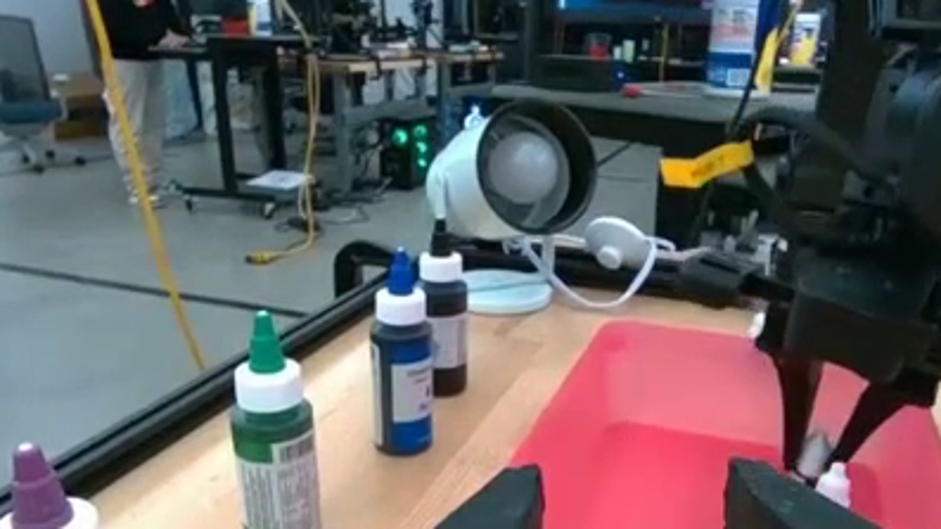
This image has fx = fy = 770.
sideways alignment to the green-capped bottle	13 centimetres left
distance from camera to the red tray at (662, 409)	48 centimetres
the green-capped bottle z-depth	32 centimetres
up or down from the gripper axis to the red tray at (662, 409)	down
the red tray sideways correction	5 centimetres right
